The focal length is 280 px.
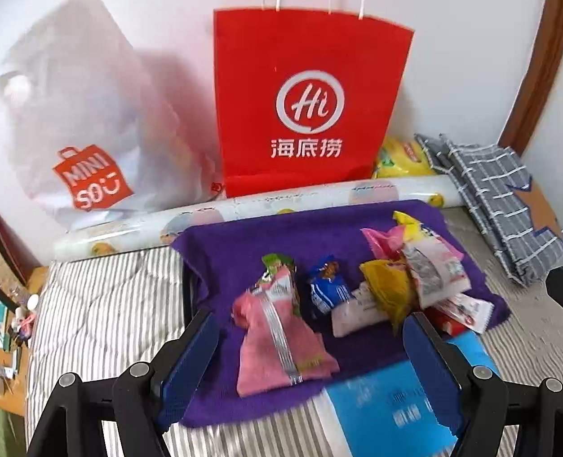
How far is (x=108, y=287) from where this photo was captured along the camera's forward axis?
293 mm

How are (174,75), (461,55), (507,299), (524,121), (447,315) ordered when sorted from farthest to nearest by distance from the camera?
(524,121) > (461,55) > (174,75) > (507,299) > (447,315)

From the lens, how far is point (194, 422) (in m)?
0.183

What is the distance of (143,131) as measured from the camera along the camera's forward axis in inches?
10.33

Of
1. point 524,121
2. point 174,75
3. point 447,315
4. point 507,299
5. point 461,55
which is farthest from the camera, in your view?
point 524,121

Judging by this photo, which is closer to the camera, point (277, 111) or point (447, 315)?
point (447, 315)

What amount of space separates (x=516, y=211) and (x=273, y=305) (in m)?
0.480

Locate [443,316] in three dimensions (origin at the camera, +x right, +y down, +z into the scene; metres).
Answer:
(0.163, 0.089, 0.235)

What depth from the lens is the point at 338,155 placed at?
371 mm

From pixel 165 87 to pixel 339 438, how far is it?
18.28 inches

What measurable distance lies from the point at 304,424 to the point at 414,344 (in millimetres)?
167

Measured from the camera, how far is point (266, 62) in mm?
267

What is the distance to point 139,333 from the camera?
25.7 cm

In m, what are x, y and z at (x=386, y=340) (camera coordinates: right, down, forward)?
(0.106, 0.115, 0.253)

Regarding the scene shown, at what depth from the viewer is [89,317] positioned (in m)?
0.261

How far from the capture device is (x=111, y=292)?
290 millimetres

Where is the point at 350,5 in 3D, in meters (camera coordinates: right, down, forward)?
(0.092, -0.338, 0.305)

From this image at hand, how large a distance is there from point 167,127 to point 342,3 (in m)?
0.307

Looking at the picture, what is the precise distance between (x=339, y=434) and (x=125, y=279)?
29.2 centimetres

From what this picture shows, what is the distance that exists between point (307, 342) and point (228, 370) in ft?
0.271

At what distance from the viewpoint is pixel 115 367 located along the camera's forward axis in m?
0.225

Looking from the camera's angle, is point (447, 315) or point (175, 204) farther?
point (175, 204)

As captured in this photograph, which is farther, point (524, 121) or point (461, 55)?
point (524, 121)
